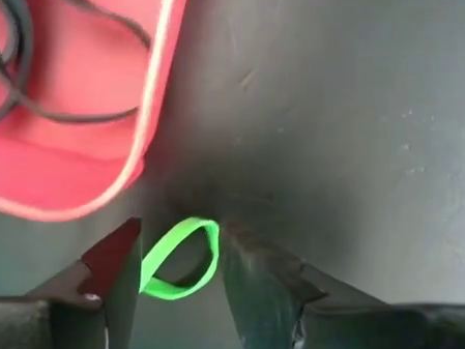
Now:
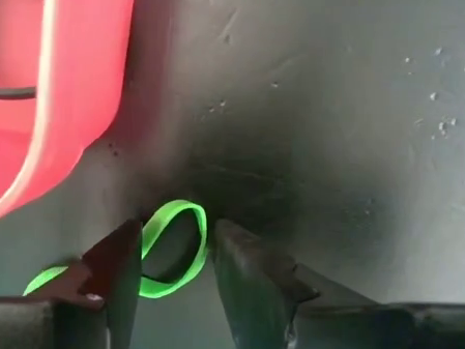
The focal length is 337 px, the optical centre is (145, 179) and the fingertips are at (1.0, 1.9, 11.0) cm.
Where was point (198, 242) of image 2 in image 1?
[211, 257]
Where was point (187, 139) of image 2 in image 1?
[207, 167]
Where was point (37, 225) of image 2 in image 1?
[77, 229]
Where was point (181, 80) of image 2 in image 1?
[206, 119]
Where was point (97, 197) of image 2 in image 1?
[125, 211]
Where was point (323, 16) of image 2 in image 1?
[318, 79]
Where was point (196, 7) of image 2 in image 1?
[220, 66]
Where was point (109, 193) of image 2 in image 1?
[135, 208]
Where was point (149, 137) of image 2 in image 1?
[174, 163]
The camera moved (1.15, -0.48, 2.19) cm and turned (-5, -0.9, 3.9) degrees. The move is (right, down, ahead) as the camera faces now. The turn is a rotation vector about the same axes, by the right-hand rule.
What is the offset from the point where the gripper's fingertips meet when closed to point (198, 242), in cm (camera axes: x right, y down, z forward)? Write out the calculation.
In image 1: (211, 257)
Lens distortion: small
Without the rotation = (211, 257) rotated by (5, 0.9, -3.9) degrees = (220, 222)
Disparity in x = 220 - 198 = 22 px
Pixels from centre = 220 - 145 = 75 px
Depth = (focal length × move right - pixels from centre × move ahead) / disparity = (337 × 1.15 - 75 × 2.19) / 22 = (387.55 - 164.25) / 22 = 223.3 / 22 = 10.2 cm
Right of the camera = (x - centre x) × depth / focal length = (198 - 145) × 10.2 / 337 = 1.6 cm
Down from the camera = (y - centre y) × depth / focal length = (242 - 179) × 10.2 / 337 = 1.9 cm
Offset = (right, down, depth) - fingertips = (1.6, 1.9, 10.2) - (1.0, 1.9, 11.0) = (0.6, 0.0, -0.8) cm
Between the fingers? yes
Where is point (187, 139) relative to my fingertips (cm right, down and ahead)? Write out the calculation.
In image 1: (207, 167)
Lens distortion: small
Without the rotation = (207, 167) rotated by (5, 0.9, -3.9) degrees = (211, 133)
Disparity in x = 211 - 187 = 24 px
Pixels from centre = 211 - 145 = 66 px
Depth = (focal length × move right - pixels from centre × move ahead) / disparity = (337 × 1.15 - 66 × 2.19) / 24 = (387.55 - 144.54) / 24 = 243.01 / 24 = 10.1 cm
Right of the camera = (x - centre x) × depth / focal length = (187 - 145) × 10.1 / 337 = 1.3 cm
Down from the camera = (y - centre y) × depth / focal length = (139 - 179) × 10.1 / 337 = -1.2 cm
Offset = (right, down, depth) - fingertips = (1.3, -1.2, 10.1) - (1.0, 1.9, 11.0) = (0.3, -3.1, -0.9) cm
Between the fingers? no
